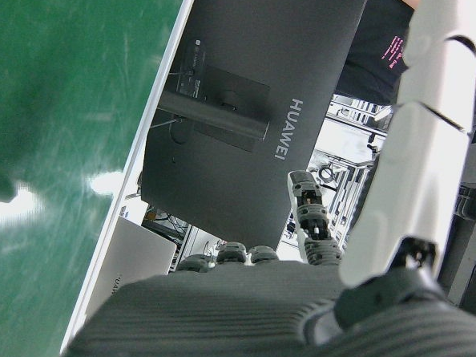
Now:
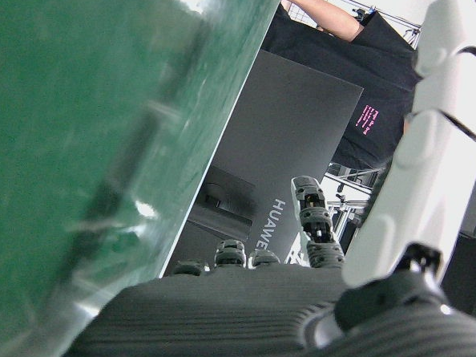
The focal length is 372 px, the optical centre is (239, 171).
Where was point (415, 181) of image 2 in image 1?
moved
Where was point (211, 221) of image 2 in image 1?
[226, 121]
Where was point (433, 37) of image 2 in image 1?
moved
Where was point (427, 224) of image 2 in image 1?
moved
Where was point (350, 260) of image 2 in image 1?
on the gripper
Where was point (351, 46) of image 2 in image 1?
out of view
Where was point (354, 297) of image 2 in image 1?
on the gripper
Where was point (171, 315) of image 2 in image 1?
on the gripper
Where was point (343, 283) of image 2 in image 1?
on the gripper
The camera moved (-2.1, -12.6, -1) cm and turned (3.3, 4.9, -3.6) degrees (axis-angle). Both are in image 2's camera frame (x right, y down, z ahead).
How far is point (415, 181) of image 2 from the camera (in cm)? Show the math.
In image 1: it moved, so can't triangulate
Depth by eye ≈ 7.4 cm
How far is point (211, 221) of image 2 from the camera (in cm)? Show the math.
In image 1: (226, 121)
Lens distortion: small
Without the rotation = (226, 121) rotated by (-3.3, -4.9, 3.6) degrees = (197, 141)
Shift in y = 141 − 221 = -80 px
Pixels from centre = 141 − 171 = -30 px
Depth = (focal length × move down − pixels from centre × move ahead) / shift = (372 × (-12.6) − (-30) × (-1)) / (-80) = (-4687.2 − 30) / (-80) = -4717.2 / (-80) = 59.0 cm
